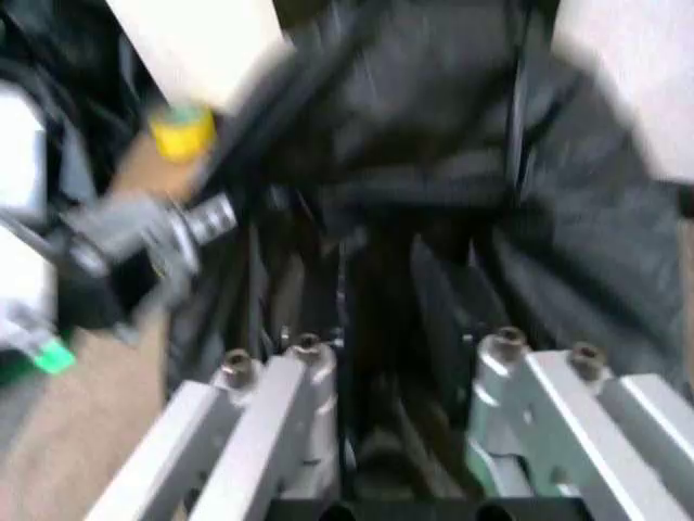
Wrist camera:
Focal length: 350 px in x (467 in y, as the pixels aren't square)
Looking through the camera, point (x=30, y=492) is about 0.56 meters away.
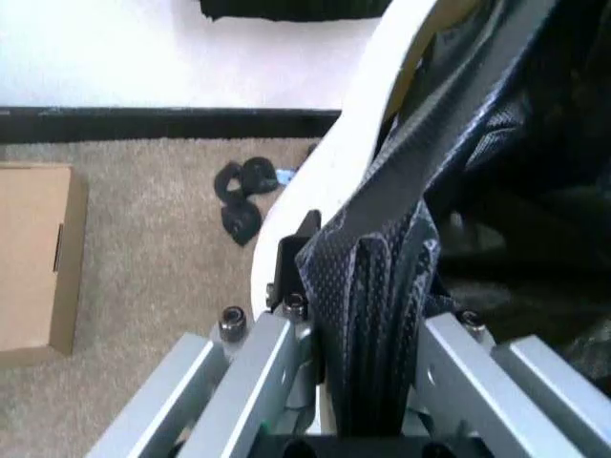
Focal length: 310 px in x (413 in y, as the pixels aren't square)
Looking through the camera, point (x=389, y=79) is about 0.11 meters away.
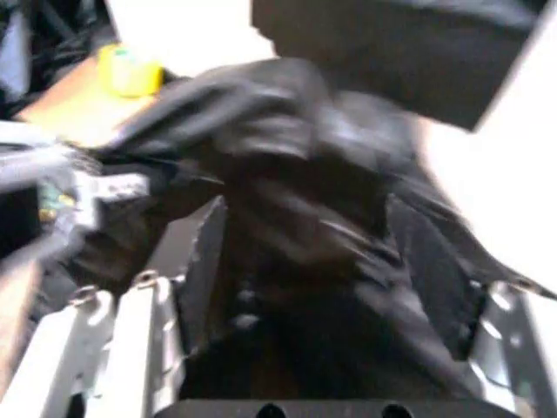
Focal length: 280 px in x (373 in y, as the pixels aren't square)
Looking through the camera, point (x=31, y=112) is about 0.57 meters away.
